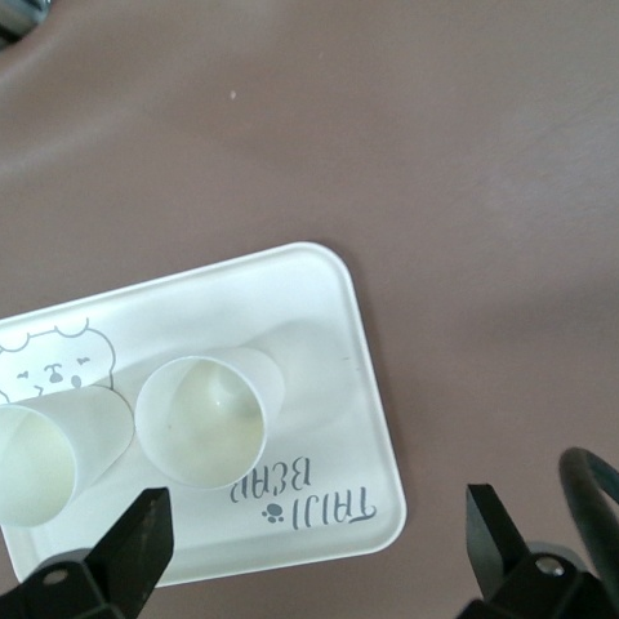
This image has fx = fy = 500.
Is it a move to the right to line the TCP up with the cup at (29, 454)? No
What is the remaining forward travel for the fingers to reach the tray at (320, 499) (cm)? 18.5 cm
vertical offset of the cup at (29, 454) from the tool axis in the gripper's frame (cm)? 5.5 cm down
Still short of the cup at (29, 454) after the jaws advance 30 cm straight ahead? No
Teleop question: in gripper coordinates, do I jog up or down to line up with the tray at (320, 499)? Down
